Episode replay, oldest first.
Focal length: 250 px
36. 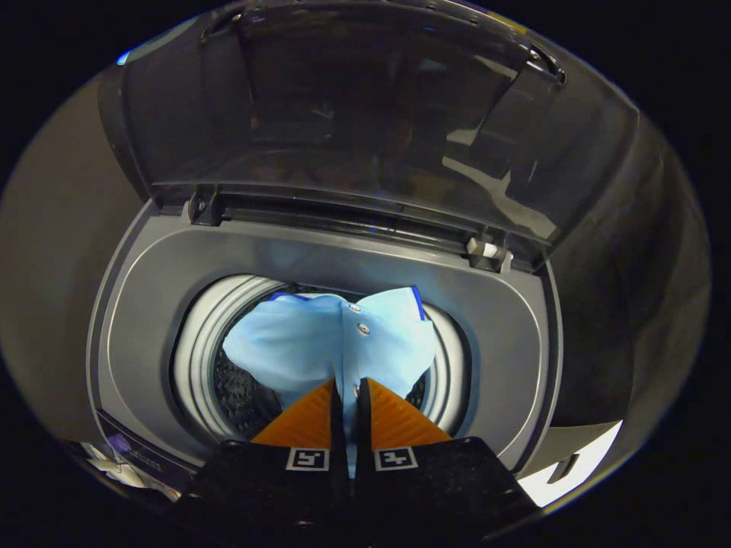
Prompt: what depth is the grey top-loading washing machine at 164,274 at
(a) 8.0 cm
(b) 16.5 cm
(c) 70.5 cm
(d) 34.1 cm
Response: b

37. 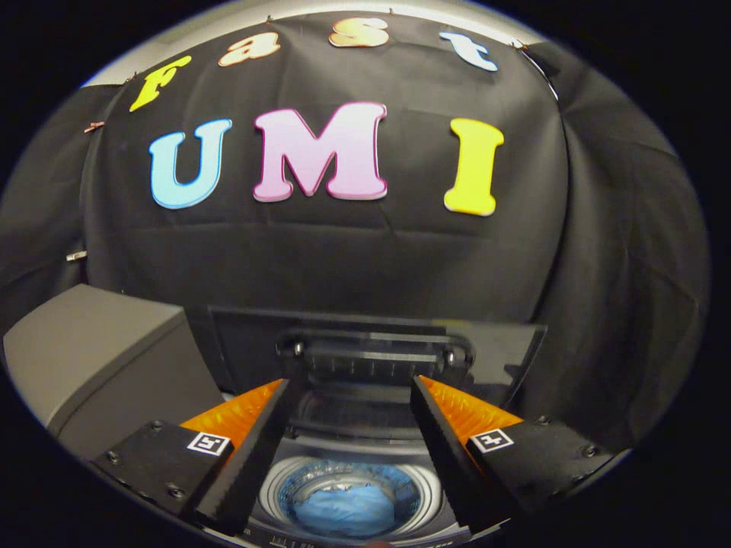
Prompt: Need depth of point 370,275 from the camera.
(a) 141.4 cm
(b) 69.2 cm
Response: b

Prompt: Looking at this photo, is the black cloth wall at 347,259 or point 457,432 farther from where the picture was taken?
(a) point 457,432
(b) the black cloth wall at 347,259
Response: b

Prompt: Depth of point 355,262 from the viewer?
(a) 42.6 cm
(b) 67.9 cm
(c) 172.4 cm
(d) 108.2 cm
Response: b

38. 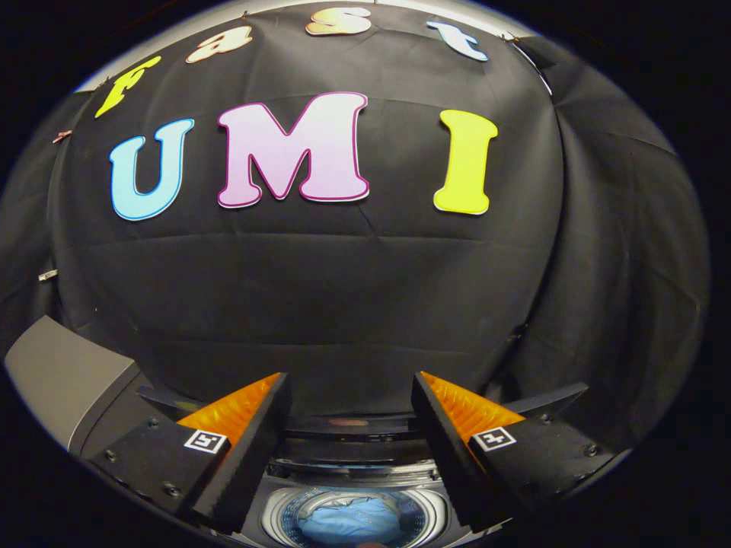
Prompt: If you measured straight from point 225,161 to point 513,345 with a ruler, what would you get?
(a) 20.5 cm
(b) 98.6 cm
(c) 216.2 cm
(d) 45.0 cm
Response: b

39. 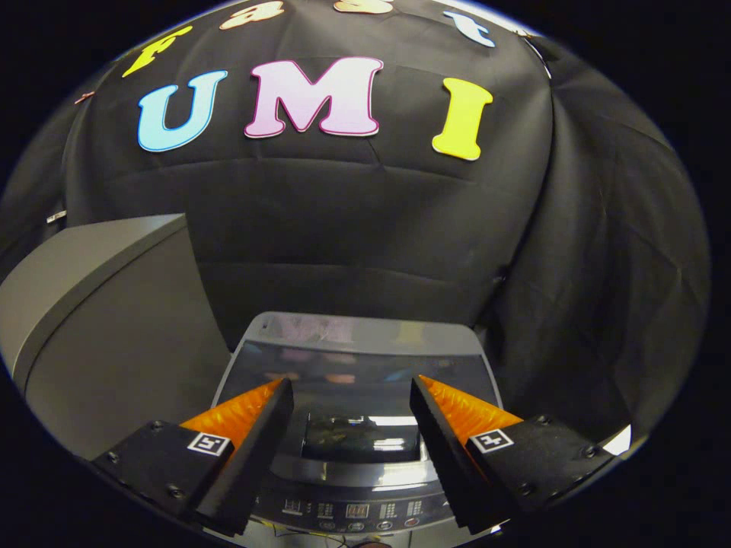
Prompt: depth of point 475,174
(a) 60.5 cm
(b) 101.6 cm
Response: a

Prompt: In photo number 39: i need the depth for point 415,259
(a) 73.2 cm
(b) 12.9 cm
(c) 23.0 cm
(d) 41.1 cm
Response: a

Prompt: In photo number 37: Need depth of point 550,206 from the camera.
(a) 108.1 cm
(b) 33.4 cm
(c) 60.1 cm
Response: c

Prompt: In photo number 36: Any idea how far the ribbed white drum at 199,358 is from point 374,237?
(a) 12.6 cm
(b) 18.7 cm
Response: b

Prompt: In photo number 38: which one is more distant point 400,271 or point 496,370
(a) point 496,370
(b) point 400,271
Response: a

